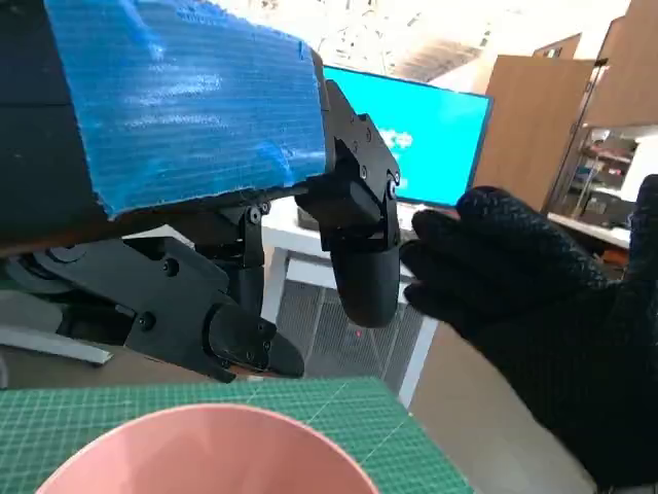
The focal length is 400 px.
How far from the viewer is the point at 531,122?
3.291 meters

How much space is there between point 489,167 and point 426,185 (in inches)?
103.73

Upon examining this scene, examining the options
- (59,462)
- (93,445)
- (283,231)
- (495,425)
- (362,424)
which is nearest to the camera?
(93,445)

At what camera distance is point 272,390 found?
0.478 meters

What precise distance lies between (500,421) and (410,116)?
1406 millimetres

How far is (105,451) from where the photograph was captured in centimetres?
24.2

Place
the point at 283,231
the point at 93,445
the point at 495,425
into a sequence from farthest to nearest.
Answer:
the point at 495,425
the point at 283,231
the point at 93,445

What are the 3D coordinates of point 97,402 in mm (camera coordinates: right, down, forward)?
(-226, 150, 392)

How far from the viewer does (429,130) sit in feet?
3.844

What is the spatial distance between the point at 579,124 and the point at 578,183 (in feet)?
1.527

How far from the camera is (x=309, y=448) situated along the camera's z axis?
0.293m

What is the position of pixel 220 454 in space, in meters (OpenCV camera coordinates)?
(-0.079, 0.151, 0.296)

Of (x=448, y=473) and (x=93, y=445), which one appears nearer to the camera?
(x=93, y=445)

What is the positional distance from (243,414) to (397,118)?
1.026 metres

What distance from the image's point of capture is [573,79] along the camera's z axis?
3.082 meters

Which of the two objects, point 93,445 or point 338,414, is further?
point 338,414

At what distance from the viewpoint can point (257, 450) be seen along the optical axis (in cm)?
30.1

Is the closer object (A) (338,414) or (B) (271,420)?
(B) (271,420)

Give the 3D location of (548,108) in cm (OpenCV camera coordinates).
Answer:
(177.0, -112.9, 320.4)

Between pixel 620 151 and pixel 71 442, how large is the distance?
366.0 cm

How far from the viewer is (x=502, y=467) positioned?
1513 millimetres

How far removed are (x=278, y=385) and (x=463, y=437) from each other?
4.632 ft

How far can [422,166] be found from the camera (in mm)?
1193
